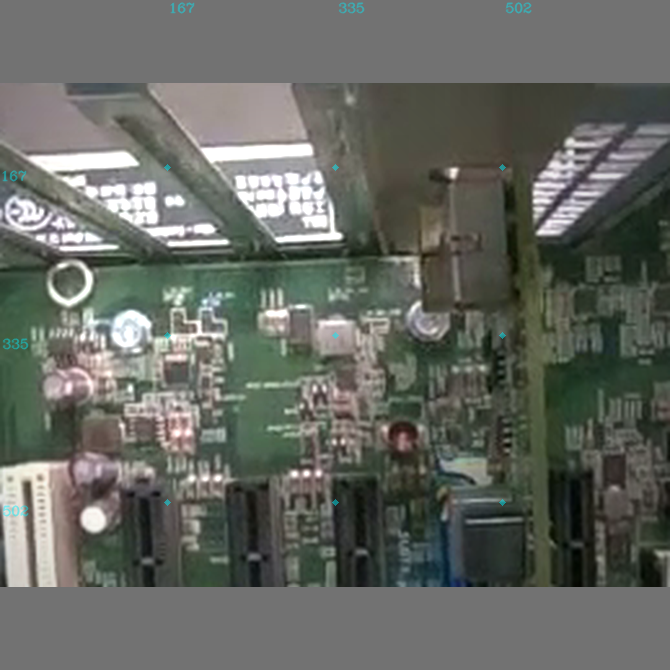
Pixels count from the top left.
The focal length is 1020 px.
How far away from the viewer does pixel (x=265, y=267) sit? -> ~20.4 cm
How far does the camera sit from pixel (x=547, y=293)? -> ~20.1 cm
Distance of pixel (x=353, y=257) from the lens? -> ~20.3 cm
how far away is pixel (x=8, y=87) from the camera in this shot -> ~10.2 cm
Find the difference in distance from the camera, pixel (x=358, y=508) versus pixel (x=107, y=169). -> ~6.1 cm
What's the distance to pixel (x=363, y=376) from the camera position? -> ~20.2 cm
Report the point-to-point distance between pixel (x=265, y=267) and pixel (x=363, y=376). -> ~2.9 cm
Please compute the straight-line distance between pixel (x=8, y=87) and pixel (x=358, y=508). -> ~11.3 cm
